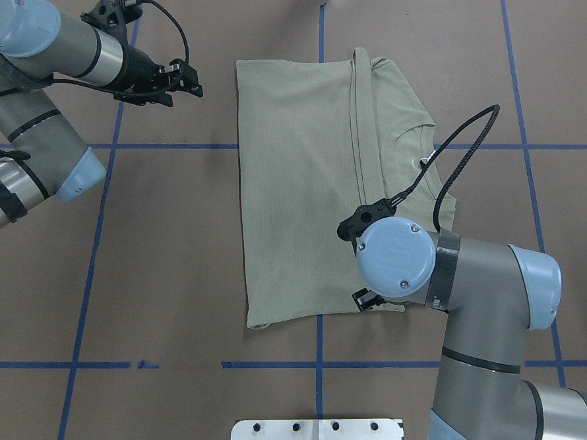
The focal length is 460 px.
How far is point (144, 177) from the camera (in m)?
0.869
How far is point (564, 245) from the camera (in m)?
0.830
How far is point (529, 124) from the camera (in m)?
0.925
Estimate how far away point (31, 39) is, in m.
0.539
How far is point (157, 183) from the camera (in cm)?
86.5
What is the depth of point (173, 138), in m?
0.899
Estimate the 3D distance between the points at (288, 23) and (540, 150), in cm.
59.0
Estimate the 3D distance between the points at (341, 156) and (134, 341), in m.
0.487
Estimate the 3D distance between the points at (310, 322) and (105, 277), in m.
0.366
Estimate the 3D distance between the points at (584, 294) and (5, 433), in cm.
96.7
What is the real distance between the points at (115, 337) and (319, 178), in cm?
44.1
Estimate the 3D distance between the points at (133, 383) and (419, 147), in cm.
64.7
